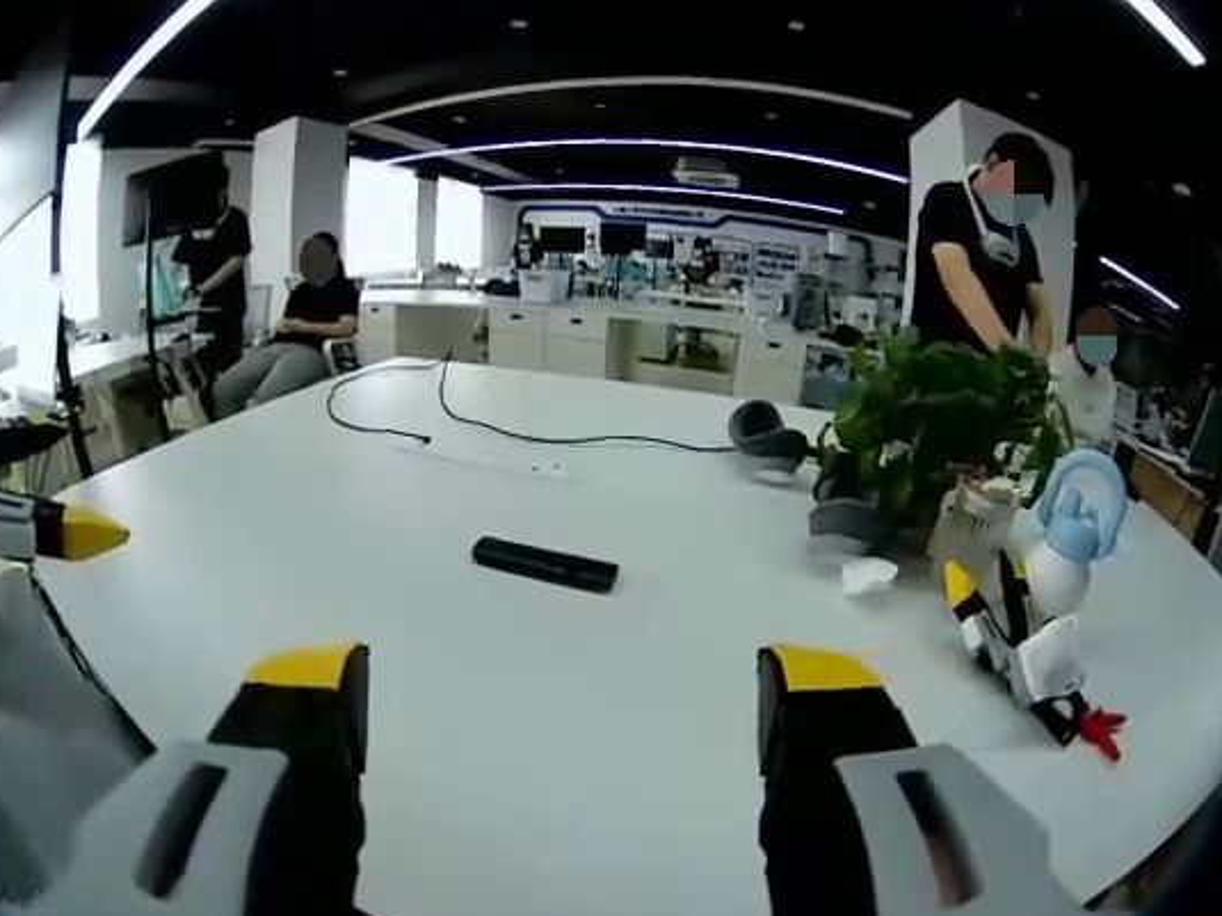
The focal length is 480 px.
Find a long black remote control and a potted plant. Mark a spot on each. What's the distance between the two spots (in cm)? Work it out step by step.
Long black remote control: pixel (556, 567), depth ≈ 47.0 cm
Potted plant: pixel (937, 414), depth ≈ 43.6 cm
Offset in the image plane ≈ 46.7 cm
Depth offset = 47.0 − 43.6 = 3.4 cm
Distance = √(offset in the image plane² + depth offset²) = √(46.7² + 3.4²) = 46.8 cm
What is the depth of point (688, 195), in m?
5.004
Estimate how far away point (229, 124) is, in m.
3.020
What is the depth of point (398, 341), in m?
3.230
